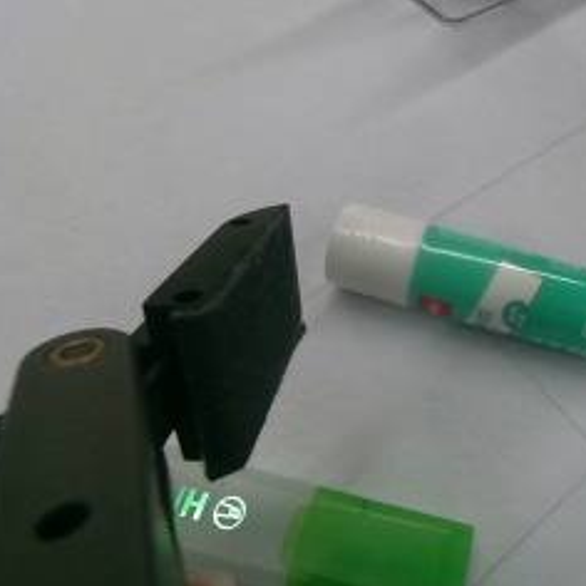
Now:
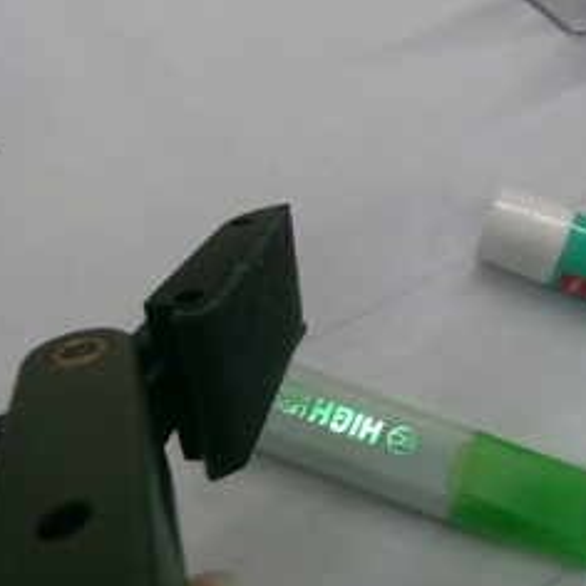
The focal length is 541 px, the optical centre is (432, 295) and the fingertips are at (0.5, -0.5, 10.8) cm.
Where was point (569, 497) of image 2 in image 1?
[418, 556]
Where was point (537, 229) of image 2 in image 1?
[383, 250]
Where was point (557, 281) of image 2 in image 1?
[415, 304]
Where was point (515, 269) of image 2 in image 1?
[371, 293]
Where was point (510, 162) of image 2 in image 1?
[376, 171]
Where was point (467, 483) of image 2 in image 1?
[303, 555]
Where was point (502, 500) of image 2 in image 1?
[342, 569]
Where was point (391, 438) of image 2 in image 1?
[217, 511]
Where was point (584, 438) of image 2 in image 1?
[450, 476]
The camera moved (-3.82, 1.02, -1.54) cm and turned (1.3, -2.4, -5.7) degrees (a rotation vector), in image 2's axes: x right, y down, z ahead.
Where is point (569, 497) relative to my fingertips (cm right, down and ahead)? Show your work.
Match in image 1: (418, 556)
Lens distortion: small
Corrected for the turn = (418, 556) rotated by (-1.3, 2.4, 5.7) degrees = (414, 569)
Disparity in x = 414 - 569 = -155 px
Pixels from centre = 414 - 432 = -18 px
Depth = (focal length * move right - pixels from centre * move ahead) / disparity = (541 * (-3.82) - (-18) * (-1.54)) / (-155) = (-2066.62 - 27.72) / (-155) = -2094.34 / (-155) = 13.5 cm
Right of the camera = (x - centre x) * depth / focal length = (569 - 432) * 13.5 / 541 = 3.4 cm
Down from the camera = (y - centre y) * depth / focal length = (497 - 295) * 13.5 / 541 = 5.0 cm
From the fingertips = (right, down, depth) - fingertips = (3.4, 5.0, 13.5) - (0.5, -0.5, 10.8) = (2.9, 5.5, 2.7) cm
Would closing now pinch that exact spot? no
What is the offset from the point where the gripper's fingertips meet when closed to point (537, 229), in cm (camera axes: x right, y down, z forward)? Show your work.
Match in image 1: (383, 250)
Lens distortion: small
Corrected for the turn = (383, 250) rotated by (-1.3, 2.4, 5.7) degrees = (410, 259)
Disparity in x = 410 - 537 = -127 px
Pixels from centre = 410 - 432 = -22 px
Depth = (focal length * move right - pixels from centre * move ahead) / disparity = (541 * (-3.82) - (-22) * (-1.54)) / (-127) = (-2066.62 - 33.88) / (-127) = -2100.5 / (-127) = 16.5 cm
Right of the camera = (x - centre x) * depth / focal length = (537 - 432) * 16.5 / 541 = 3.2 cm
Down from the camera = (y - centre y) * depth / focal length = (229 - 295) * 16.5 / 541 = -2.0 cm
From the fingertips = (right, down, depth) - fingertips = (3.2, -2.0, 16.5) - (0.5, -0.5, 10.8) = (2.7, -1.5, 5.7) cm
Would closing now pinch that exact spot? no
